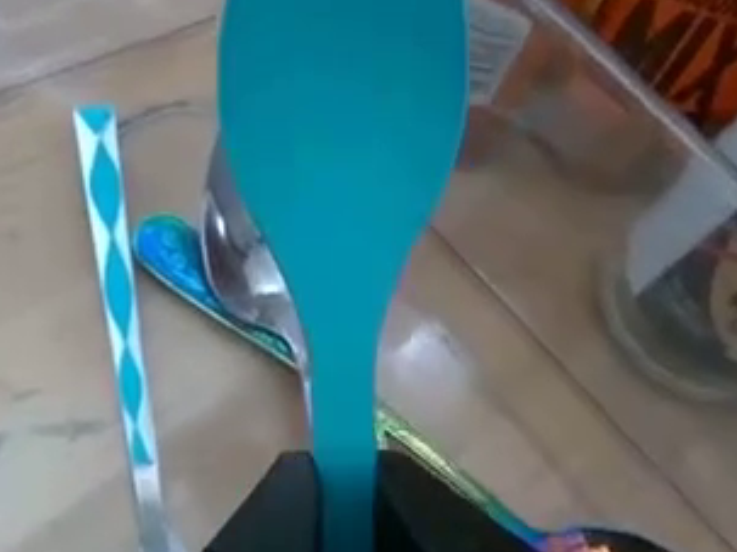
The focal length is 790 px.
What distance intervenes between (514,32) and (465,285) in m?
0.066

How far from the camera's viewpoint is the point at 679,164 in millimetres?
200

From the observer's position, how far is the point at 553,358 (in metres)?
0.221

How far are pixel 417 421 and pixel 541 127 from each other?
88 millimetres

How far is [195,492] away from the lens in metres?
0.176

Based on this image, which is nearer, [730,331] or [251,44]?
[251,44]

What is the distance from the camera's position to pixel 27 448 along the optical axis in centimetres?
17.1

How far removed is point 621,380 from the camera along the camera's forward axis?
223 mm

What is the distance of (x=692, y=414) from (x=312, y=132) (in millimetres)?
162

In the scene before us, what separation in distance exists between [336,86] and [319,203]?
0.015 m

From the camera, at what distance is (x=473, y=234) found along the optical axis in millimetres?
232

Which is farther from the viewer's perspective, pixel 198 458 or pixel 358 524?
pixel 198 458

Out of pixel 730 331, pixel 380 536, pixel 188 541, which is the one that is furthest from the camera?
pixel 730 331

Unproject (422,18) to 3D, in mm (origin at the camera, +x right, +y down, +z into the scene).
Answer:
(6, -33, 106)

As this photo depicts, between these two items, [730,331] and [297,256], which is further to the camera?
[730,331]

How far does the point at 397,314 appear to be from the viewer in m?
0.214

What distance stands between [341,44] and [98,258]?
11.5cm

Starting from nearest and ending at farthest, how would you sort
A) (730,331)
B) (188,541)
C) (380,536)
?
(380,536)
(188,541)
(730,331)

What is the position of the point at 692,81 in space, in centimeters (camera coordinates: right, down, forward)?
(8.1, -4.9, 21.7)

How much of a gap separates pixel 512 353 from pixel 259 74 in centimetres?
13.4

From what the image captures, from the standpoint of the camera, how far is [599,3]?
204 mm

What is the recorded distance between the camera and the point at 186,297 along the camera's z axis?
197 millimetres

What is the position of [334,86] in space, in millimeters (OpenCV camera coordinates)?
(-5, -24, 105)
